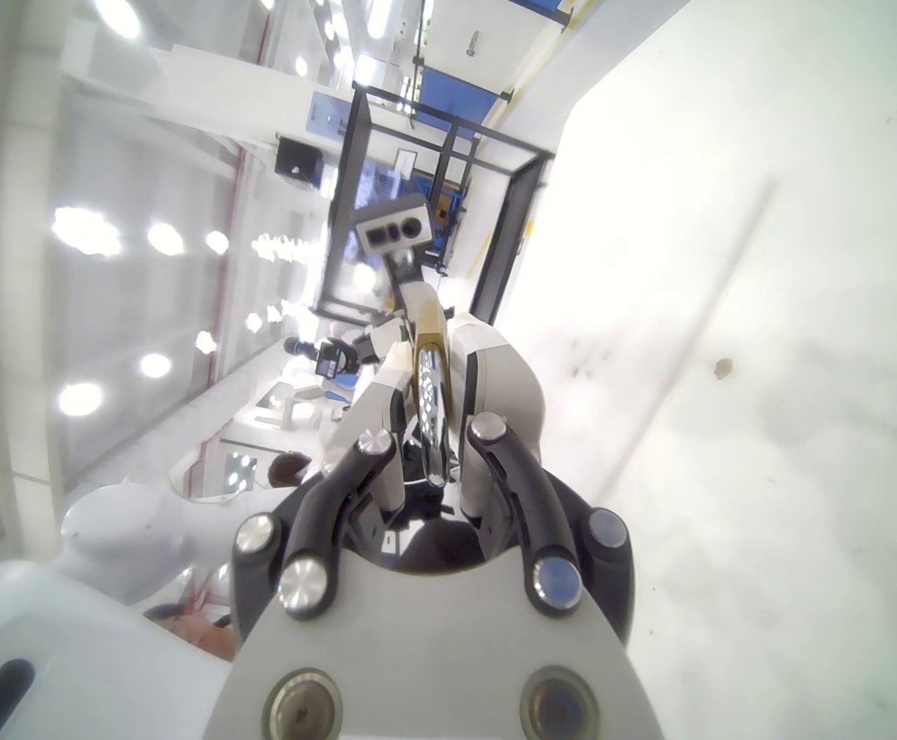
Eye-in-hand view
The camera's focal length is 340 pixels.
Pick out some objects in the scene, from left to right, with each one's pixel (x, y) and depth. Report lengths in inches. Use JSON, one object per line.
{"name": "black speaker box", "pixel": [303, 162], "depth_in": 156.3}
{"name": "black metal frame", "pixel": [523, 185], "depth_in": 53.6}
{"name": "small brown fragment", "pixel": [724, 367], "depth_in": 8.3}

